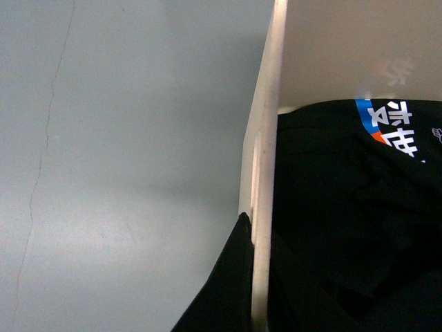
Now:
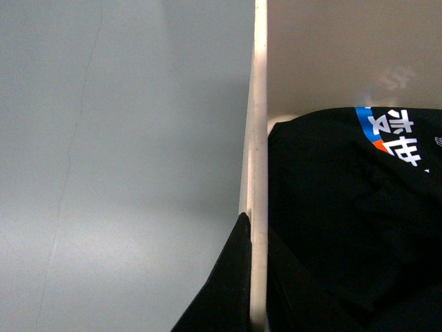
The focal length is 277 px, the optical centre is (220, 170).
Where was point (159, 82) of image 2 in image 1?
[180, 106]
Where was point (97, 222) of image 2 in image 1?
[92, 306]
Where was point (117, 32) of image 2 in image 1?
[123, 26]
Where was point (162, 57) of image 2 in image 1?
[186, 68]
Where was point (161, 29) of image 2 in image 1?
[185, 25]
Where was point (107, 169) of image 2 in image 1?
[106, 230]
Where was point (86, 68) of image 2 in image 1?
[78, 79]
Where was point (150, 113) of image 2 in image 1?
[167, 151]
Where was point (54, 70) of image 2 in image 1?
[32, 80]
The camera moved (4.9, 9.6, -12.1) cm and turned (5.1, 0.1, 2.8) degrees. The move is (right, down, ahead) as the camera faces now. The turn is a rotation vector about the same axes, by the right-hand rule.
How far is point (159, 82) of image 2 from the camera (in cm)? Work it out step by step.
In image 1: (180, 106)
Lens distortion: small
Without the rotation = (180, 106) rotated by (-5.1, -0.1, -2.8) degrees = (178, 133)
Parallax in y = 133 - 82 = 51 px
Pixels from centre = 133 - 170 = -37 px
Depth = (focal length * move down - pixels from centre * move ahead) / parallax = (277 * 9.6 - (-37) * (-12.1)) / 51 = (2659.2 - 447.7) / 51 = 2211.5 / 51 = 43.4 cm
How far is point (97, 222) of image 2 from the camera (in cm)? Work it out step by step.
In image 1: (92, 306)
Lens distortion: small
Without the rotation = (92, 306) rotated by (-5.1, -0.1, -2.8) degrees = (93, 345)
Parallax in y = 345 - 222 = 123 px
Pixels from centre = 345 - 170 = 175 px
Depth = (focal length * move down - pixels from centre * move ahead) / parallax = (277 * 9.6 - 175 * (-12.1)) / 123 = (2659.2 - (-2117.5)) / 123 = 4776.7 / 123 = 38.8 cm
